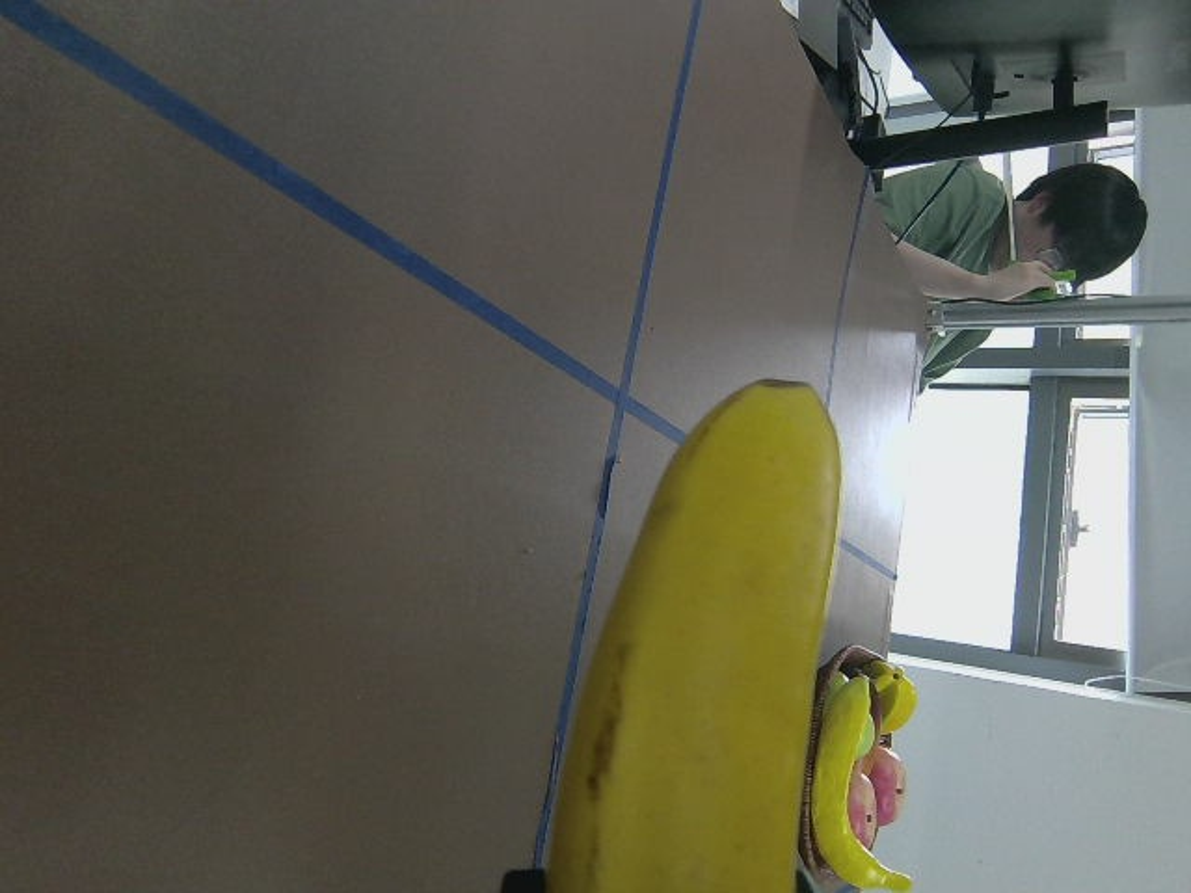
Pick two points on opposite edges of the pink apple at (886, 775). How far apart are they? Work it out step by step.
Real size ≈ 8.2 cm
Edges: (881, 747), (896, 820)
Size in the image = sqrt((896 - 881)^2 + (820 - 747)^2) = 75 px
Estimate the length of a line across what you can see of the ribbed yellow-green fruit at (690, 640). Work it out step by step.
Real size ≈ 3.9 cm
Edges: (604, 629), (817, 656)
Size in the image = sqrt((817 - 604)^2 + (656 - 629)^2) = 215 px
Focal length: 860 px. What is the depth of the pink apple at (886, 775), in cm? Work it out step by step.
Distance from the camera = focal length * real size / size in the image = 860 * 8.2 / 75 = 94.0 cm
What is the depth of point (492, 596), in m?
0.446
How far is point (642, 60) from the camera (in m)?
0.544
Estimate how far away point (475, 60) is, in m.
0.412
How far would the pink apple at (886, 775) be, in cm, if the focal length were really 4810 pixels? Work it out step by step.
Distance from the camera = focal length * real size / size in the image = 4810 * 8.2 / 75 = 525.9 cm
